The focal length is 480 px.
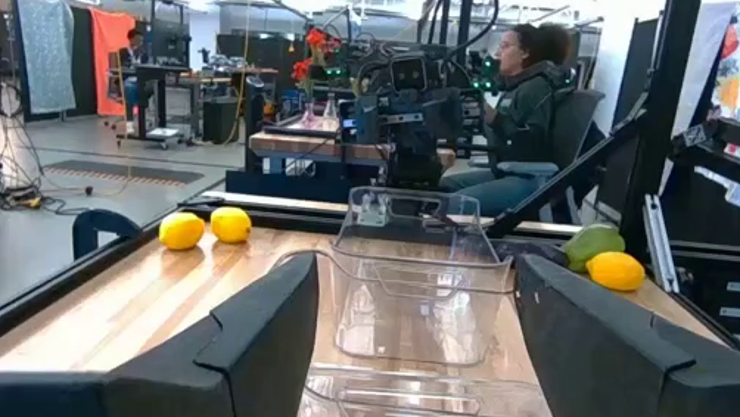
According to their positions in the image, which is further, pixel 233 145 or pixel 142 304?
pixel 233 145

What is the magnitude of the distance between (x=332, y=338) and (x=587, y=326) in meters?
0.425

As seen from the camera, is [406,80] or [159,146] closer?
[406,80]

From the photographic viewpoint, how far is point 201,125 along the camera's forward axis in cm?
602.5

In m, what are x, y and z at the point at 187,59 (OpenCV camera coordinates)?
(-2.034, -1.666, 5.314)

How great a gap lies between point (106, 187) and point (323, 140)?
9.523ft

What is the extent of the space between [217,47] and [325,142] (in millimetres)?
4112

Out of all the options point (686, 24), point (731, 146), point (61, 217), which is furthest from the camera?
point (61, 217)

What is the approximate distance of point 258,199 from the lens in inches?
36.01

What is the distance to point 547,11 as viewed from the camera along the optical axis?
4.815 m

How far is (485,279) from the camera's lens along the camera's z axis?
18.35 inches

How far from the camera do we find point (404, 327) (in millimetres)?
465

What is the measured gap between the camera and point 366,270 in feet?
1.510

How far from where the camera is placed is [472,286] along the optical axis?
0.459 meters

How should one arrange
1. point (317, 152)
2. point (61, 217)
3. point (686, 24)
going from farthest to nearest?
1. point (61, 217)
2. point (317, 152)
3. point (686, 24)

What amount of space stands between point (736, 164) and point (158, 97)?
19.186 feet

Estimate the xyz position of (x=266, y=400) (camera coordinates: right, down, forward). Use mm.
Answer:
(-15, 29, 72)

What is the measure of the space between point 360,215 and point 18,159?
432.9cm

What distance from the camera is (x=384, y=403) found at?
0.392 meters

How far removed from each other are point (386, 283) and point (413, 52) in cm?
30.6

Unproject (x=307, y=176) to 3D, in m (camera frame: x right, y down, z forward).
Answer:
(-0.233, -0.122, 1.787)

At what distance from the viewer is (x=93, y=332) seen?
0.460 m
